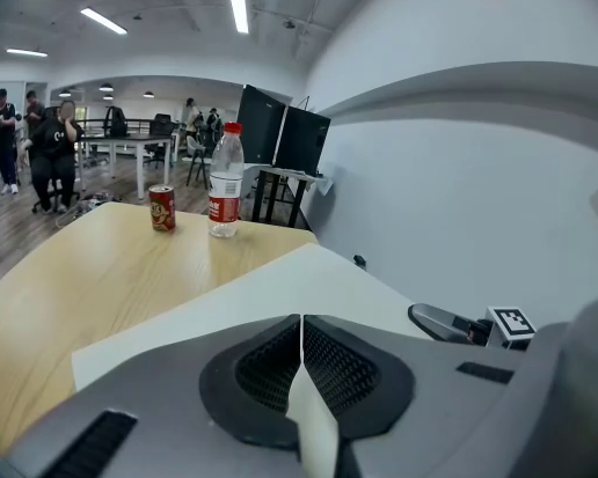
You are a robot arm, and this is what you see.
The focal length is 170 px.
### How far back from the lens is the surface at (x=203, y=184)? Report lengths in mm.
around 2643mm

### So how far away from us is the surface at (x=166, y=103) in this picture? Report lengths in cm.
around 368.4cm

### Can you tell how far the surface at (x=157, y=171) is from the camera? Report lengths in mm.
around 2673mm

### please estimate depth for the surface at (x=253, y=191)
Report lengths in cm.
around 297.0cm

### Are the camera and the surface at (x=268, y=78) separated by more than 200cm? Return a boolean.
true

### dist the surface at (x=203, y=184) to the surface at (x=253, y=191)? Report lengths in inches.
around 34.0in

